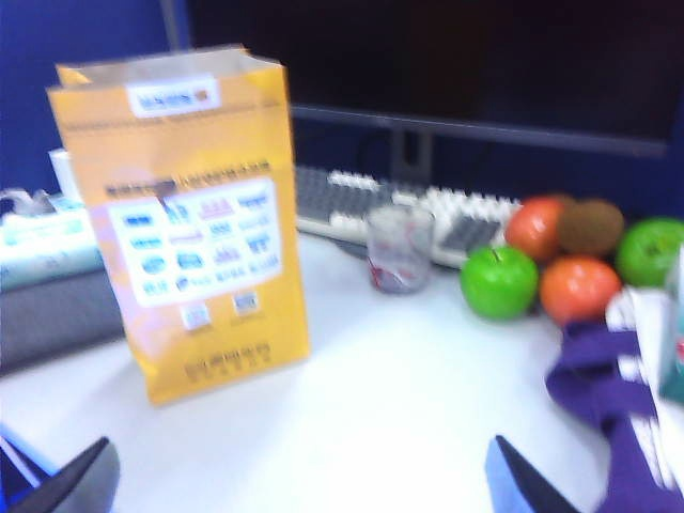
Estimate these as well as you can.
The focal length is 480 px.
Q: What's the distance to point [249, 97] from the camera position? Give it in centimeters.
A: 33.4 centimeters
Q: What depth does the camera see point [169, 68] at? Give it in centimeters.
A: 40.2 centimeters
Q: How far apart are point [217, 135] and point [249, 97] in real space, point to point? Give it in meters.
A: 0.034 meters
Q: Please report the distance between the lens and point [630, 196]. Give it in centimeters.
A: 62.8 centimeters
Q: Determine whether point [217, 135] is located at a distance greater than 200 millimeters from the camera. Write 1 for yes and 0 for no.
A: 1
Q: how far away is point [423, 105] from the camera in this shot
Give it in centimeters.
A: 57.7 centimeters
